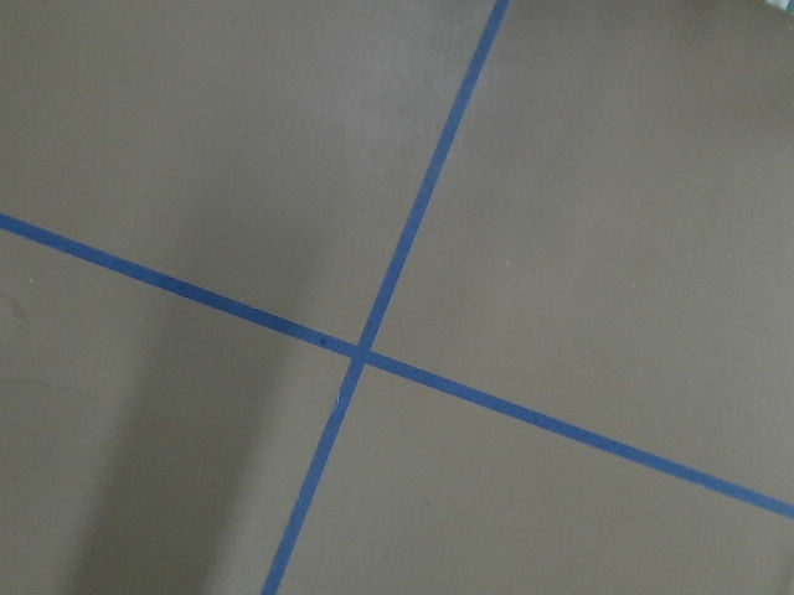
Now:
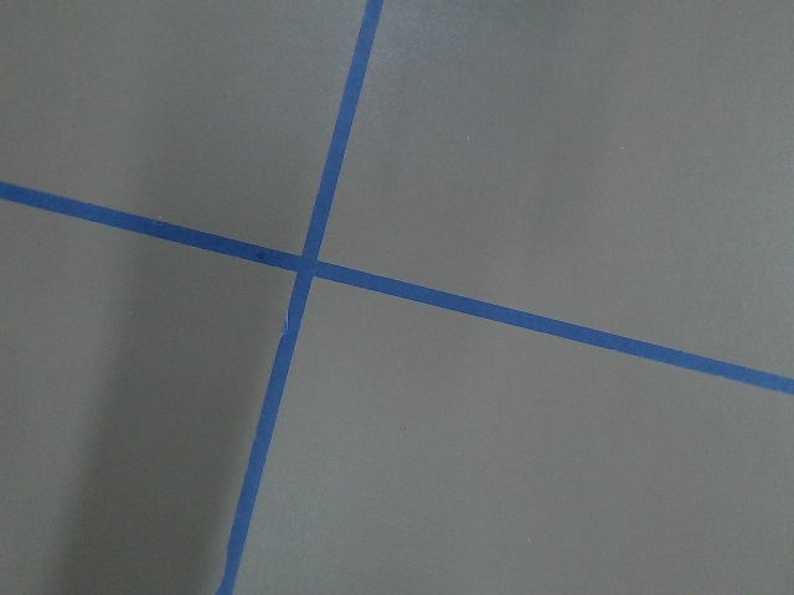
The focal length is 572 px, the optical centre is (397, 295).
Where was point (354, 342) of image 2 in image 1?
[393, 424]
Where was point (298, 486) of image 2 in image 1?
[330, 548]
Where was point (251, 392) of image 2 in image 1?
[299, 459]
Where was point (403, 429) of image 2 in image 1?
[427, 506]
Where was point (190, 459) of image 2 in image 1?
[239, 514]
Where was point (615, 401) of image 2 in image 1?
[612, 499]
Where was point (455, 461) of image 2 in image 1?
[469, 539]
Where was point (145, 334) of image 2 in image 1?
[215, 398]
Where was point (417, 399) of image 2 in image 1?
[442, 480]
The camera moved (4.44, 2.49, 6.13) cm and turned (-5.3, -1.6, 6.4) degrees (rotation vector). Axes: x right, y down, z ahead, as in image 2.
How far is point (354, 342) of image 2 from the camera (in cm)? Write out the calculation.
Same point in image 1: (393, 424)
Lens distortion: small
Corrected for the turn = (393, 424) rotated by (5.3, 1.6, -6.4) degrees = (420, 368)
Shift in x = 420 - 354 = 66 px
Pixels from centre = 420 - 397 = 23 px
Depth = (focal length * move right - pixels from centre * move ahead) / shift = (572 * 4.44 - 23 * 6.13) / 66 = (2539.68 - 140.99) / 66 = 2398.69 / 66 = 36.3 cm
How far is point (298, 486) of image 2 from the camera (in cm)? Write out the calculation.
Same point in image 1: (330, 548)
Lens distortion: small
Corrected for the turn = (330, 548) rotated by (5.3, 1.6, -6.4) degrees = (373, 491)
Shift in x = 373 - 298 = 75 px
Pixels from centre = 373 - 397 = -24 px
Depth = (focal length * move right - pixels from centre * move ahead) / shift = (572 * 4.44 - (-24) * 6.13) / 75 = (2539.68 - (-147.12)) / 75 = 2686.8 / 75 = 35.8 cm
